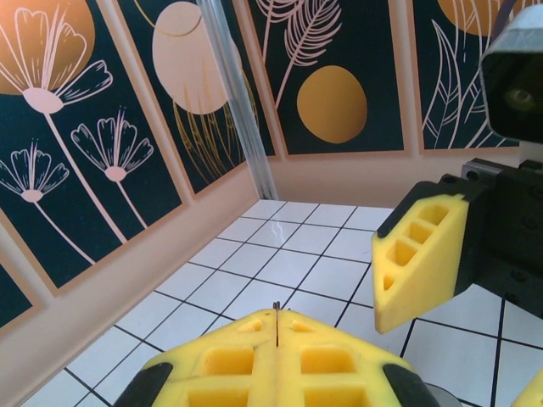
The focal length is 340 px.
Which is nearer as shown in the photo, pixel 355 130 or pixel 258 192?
pixel 355 130

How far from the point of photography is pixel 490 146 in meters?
0.636

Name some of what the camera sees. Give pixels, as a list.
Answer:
- ring (277, 308)

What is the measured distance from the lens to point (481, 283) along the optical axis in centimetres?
17.6

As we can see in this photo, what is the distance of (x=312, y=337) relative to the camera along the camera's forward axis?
7.4cm

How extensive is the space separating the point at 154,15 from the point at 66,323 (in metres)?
0.643

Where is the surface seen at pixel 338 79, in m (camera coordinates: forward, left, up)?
(0.739, -0.153, 0.279)

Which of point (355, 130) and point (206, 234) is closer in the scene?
point (355, 130)

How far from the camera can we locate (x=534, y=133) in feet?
0.426

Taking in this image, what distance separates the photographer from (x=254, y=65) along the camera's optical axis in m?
0.841

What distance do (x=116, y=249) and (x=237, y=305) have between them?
0.278m

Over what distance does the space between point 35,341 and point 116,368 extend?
16.0 centimetres

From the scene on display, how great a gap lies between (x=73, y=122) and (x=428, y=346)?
26.41 inches

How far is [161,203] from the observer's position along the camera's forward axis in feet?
2.468

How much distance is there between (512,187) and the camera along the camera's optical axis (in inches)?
5.71

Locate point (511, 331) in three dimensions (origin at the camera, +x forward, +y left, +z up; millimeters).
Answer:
(417, -303, -159)

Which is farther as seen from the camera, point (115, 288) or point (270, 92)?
point (270, 92)

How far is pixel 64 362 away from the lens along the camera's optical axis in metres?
0.590
